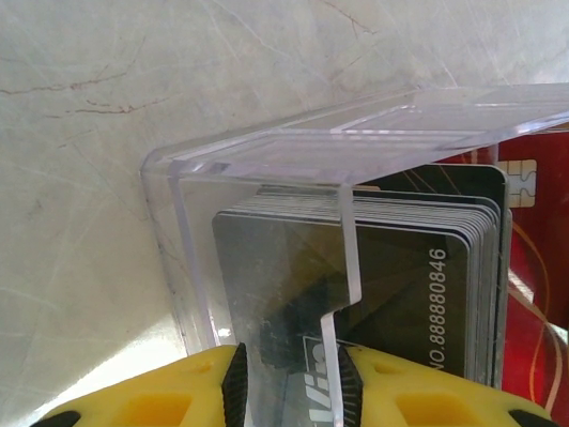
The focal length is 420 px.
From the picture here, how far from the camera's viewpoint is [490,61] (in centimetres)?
16.1

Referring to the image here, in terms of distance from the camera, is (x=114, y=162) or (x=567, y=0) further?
(x=567, y=0)

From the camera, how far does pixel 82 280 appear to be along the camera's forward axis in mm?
90

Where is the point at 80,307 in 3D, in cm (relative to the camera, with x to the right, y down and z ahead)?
(-4.4, 2.0, 9.1)

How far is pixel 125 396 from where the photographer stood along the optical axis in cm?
6.7

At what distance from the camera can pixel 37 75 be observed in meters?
0.077

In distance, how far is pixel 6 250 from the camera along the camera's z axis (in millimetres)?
80

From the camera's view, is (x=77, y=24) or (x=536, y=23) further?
(x=536, y=23)

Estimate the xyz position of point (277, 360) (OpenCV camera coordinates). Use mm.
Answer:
(-2, 36, 103)

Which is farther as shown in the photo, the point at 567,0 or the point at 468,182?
the point at 567,0

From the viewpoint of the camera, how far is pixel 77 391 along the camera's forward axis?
9.4cm

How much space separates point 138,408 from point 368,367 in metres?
0.040

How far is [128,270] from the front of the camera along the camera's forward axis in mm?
95

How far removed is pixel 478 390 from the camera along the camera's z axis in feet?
0.224

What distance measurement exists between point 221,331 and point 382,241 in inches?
2.21

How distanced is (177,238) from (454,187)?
6.2 cm

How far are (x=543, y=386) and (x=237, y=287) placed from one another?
8.9cm
